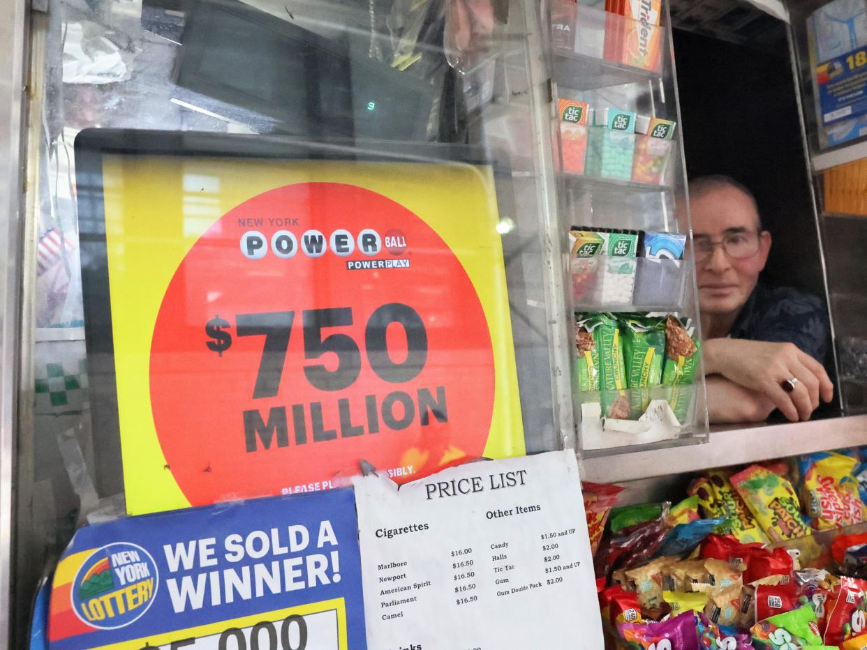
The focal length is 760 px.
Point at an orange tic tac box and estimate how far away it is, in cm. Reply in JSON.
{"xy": [573, 134], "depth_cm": 78.0}
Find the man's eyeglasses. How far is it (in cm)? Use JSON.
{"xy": [728, 245], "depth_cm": 122.9}
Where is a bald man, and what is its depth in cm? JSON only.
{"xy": [752, 314], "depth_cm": 120.7}
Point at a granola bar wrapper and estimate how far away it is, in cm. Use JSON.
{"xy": [680, 366], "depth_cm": 80.5}
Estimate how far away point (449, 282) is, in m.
0.638
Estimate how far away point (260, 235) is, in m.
0.590
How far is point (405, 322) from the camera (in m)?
0.621
